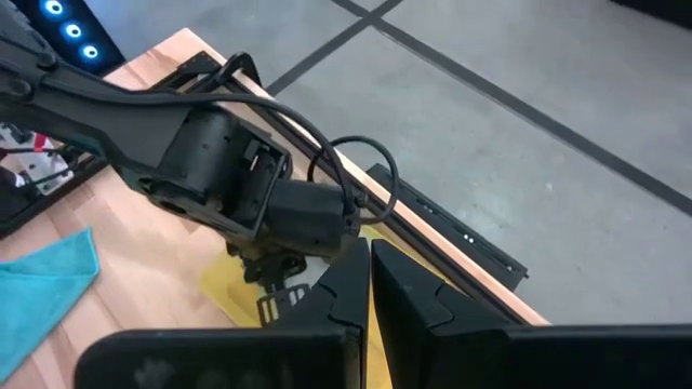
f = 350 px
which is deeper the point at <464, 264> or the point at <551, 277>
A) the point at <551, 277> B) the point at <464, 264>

A

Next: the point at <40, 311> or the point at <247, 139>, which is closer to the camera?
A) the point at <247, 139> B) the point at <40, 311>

A

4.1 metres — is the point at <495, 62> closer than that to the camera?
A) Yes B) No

A

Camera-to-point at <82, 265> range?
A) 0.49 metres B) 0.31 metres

A

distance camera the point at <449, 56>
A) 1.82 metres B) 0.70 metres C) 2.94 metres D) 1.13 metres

A

